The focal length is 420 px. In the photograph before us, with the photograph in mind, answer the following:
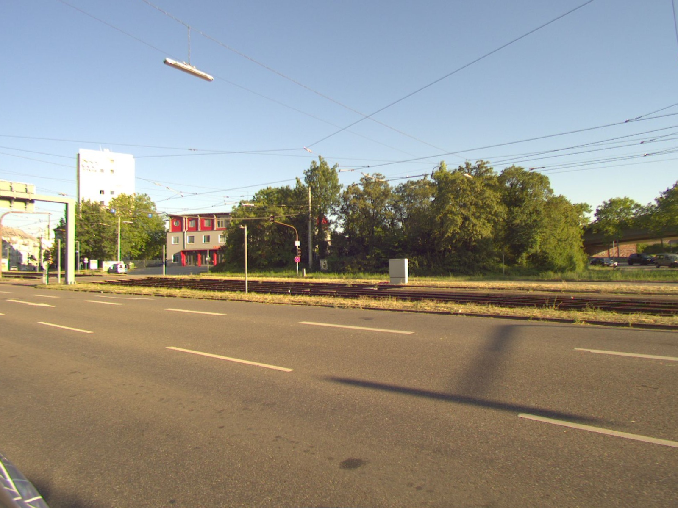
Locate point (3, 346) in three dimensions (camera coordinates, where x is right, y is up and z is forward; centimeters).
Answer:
(-620, -166, 774)

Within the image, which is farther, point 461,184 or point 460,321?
point 461,184

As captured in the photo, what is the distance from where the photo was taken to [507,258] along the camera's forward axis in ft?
147

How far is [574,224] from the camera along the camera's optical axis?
54.2 meters

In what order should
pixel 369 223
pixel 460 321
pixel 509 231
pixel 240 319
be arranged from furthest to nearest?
pixel 369 223 > pixel 509 231 > pixel 240 319 > pixel 460 321

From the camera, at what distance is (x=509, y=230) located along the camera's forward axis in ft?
143

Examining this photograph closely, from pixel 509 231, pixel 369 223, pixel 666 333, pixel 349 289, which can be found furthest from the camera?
pixel 369 223

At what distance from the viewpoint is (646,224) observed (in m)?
80.6

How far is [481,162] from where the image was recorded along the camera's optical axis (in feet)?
137

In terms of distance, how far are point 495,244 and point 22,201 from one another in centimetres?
4328

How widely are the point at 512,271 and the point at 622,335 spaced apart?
3670 cm

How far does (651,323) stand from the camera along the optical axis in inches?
359

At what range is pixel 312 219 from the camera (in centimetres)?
5651

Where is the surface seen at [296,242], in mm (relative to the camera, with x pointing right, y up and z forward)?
(-5627, 1536, 56264)

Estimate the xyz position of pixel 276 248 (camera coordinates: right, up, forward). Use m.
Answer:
(-8.43, 0.69, 56.81)

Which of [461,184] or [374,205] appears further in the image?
[374,205]

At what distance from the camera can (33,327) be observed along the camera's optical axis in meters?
10.1

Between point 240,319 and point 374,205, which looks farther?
point 374,205

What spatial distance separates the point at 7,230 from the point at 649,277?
60476 mm

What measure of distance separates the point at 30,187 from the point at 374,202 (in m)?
32.6

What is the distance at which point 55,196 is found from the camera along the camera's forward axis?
31.5 m

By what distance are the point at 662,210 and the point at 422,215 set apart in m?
50.6

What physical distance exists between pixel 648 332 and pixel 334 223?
145ft
